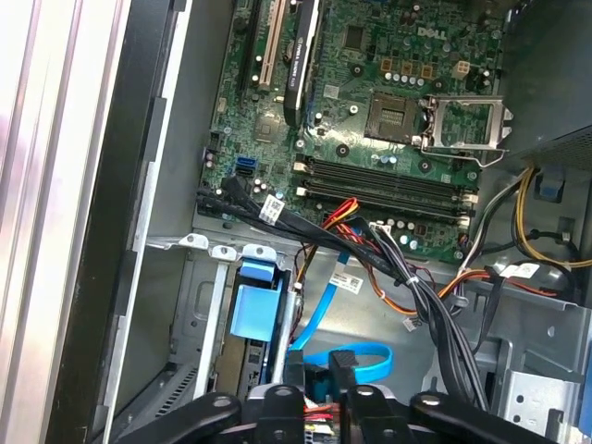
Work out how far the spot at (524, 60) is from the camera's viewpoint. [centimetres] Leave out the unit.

30.1

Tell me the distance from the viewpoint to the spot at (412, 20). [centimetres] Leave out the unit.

32.7

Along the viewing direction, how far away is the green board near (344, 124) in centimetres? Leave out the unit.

33.0

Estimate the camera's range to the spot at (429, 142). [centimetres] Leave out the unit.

32.6

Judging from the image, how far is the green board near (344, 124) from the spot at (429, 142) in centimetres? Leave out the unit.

7.7

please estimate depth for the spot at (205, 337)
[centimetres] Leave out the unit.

19.0

